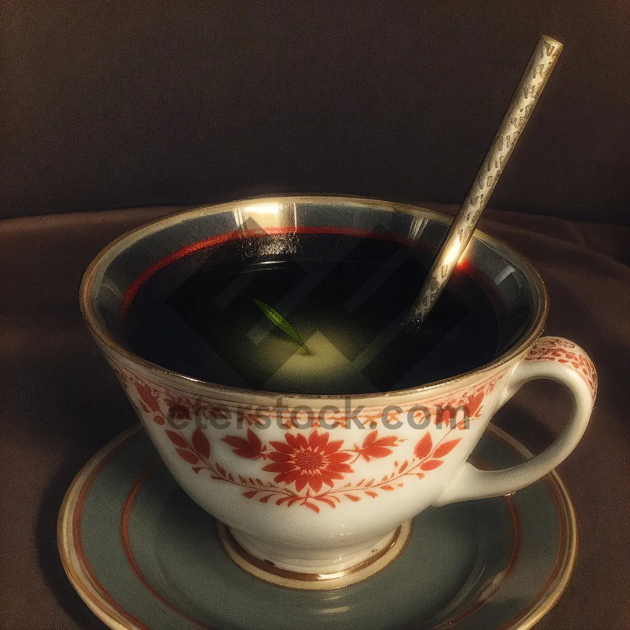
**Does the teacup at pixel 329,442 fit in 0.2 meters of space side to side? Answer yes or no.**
yes

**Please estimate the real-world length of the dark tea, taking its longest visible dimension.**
0.081 meters

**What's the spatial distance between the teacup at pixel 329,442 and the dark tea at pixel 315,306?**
0.054 meters

